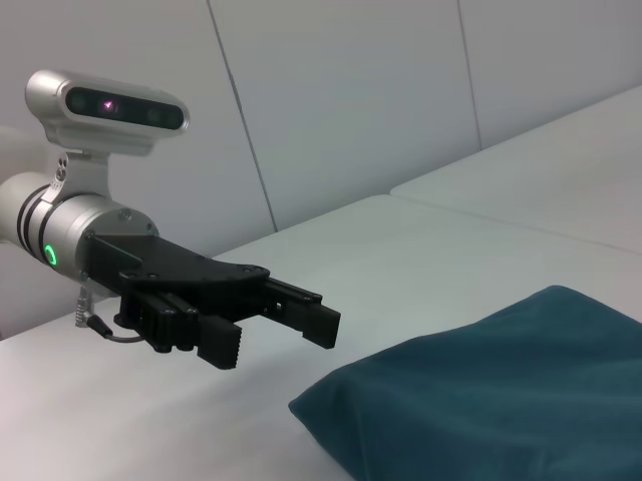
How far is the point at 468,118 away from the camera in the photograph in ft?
3.43

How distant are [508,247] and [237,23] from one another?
48.4 cm

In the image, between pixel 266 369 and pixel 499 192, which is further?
pixel 499 192

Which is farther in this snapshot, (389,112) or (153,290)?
(389,112)

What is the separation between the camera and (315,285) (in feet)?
2.23

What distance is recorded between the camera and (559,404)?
0.38m

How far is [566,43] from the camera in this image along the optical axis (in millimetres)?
1076

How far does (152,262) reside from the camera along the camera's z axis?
0.37m

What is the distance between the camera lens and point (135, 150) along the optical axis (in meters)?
0.42

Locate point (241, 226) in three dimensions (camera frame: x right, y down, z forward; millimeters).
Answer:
(-131, -24, 934)

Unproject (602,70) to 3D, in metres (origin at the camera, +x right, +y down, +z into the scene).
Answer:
(0.506, -0.316, 1.126)

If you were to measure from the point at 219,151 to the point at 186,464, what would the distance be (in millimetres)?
540

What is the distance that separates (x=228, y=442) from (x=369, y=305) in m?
0.20

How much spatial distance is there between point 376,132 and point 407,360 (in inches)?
22.88

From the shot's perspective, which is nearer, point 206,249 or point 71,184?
point 71,184

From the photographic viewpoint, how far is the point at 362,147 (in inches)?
38.53

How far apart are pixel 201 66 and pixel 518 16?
1.770ft

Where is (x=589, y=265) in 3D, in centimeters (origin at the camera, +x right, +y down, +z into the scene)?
(23.6, 2.0, 55.0)

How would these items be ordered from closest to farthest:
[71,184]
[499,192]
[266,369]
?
[71,184]
[266,369]
[499,192]

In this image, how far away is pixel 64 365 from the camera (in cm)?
65.0

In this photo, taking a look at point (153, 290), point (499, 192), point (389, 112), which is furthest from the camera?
point (389, 112)

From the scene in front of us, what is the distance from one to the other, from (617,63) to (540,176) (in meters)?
0.47

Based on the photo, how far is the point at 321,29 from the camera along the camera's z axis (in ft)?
2.93
